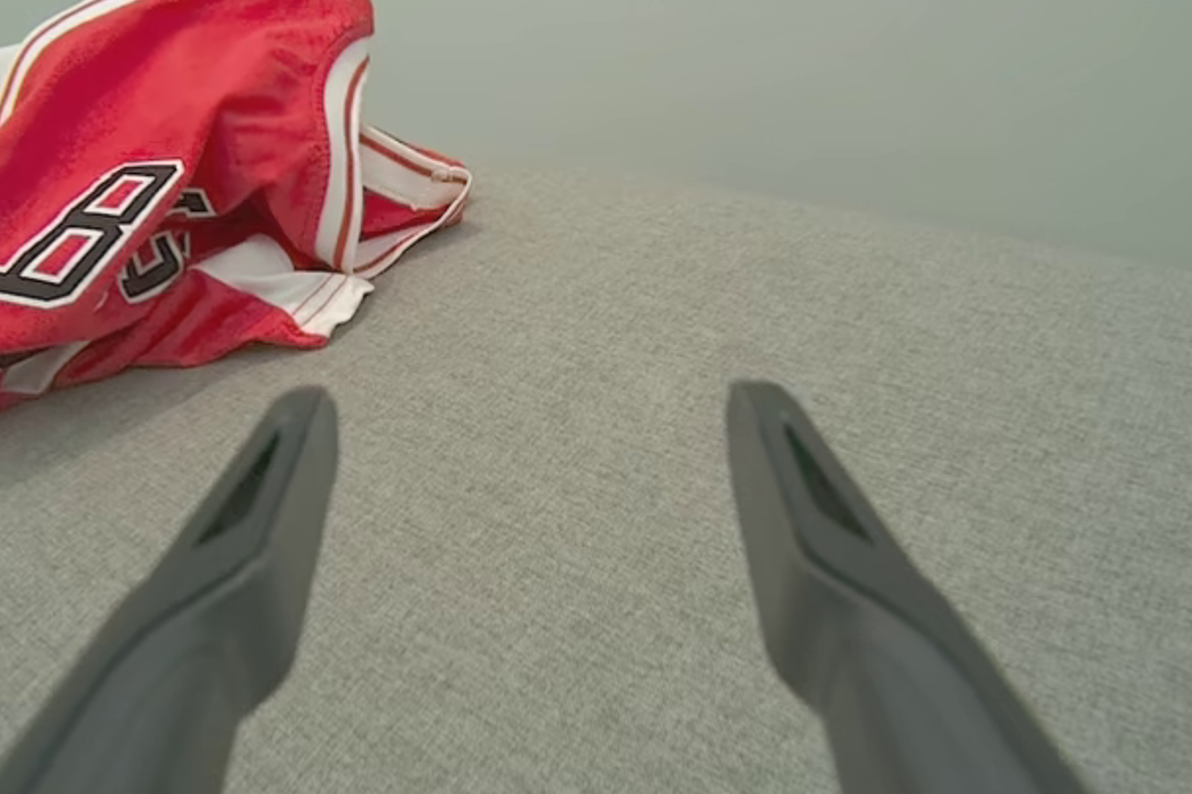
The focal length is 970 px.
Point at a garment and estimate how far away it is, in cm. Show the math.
Location: (157, 216)
Edges: (42, 26), (129, 363)
Apparent size = sqrt((129 - 42)**2 + (363 - 26)**2) = 348 px
True size ~ 12.4 cm
Distance from the camera = focal length * true size / apparent size = 970 * 12.4 / 348 = 34.6 cm
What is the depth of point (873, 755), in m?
0.072
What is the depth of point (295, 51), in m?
0.362
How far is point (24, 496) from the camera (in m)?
0.312
